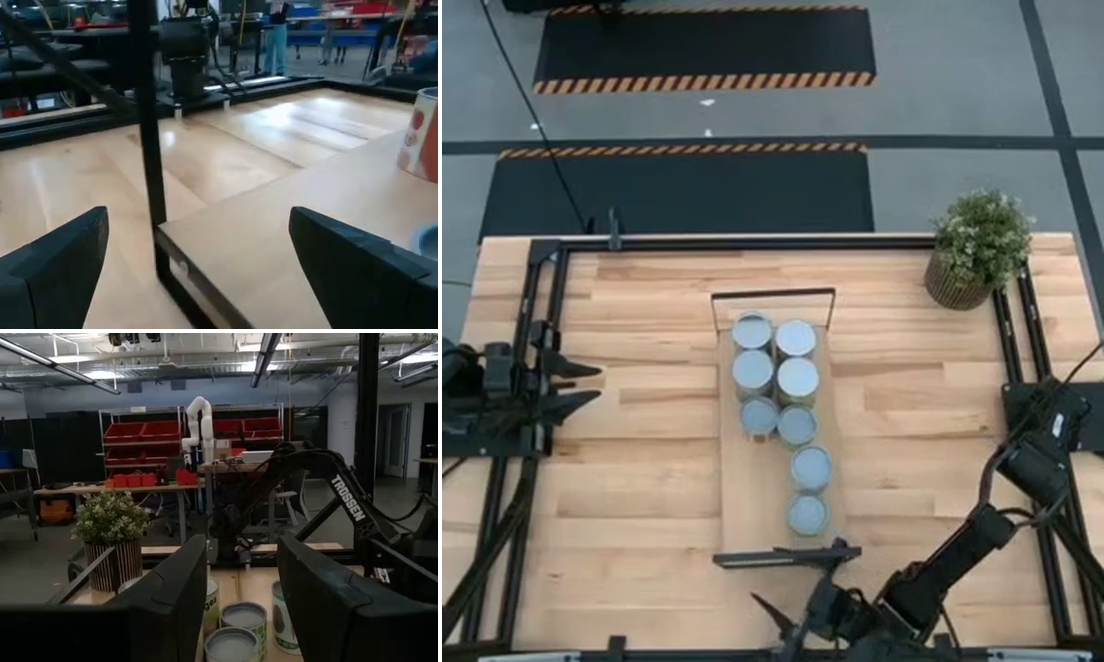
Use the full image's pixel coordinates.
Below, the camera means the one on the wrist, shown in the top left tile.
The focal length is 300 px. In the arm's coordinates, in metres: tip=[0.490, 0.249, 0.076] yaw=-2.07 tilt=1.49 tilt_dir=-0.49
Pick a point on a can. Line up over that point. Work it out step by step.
Can: pixel (435, 137)
Where the gripper would land: (207, 309)
Offset right in the image ≈ 0.164 m
Offset up in the image ≈ 0.098 m
Image right, in the arm's axes = (cos(yaw), sin(yaw)) = (cos(-2.07), sin(-2.07)) = (-0.479, -0.878)
Image up, in the arm's axes = (-sin(yaw), cos(yaw)) = (0.878, -0.479)
Move = offset right · image right + offset up · image up = 0.164 · (-0.479, -0.878) + 0.098 · (0.878, -0.479) = (0.007, -0.191) m
Goal = tip + move = (0.490, 0.249) + (0.007, -0.191) = (0.497, 0.058) m
Distance to move = √(0.007² + (-0.191)²) = 0.191 m
Lined up before the move (within 0.02 m)? 0.191 ≥ 0.02, so no
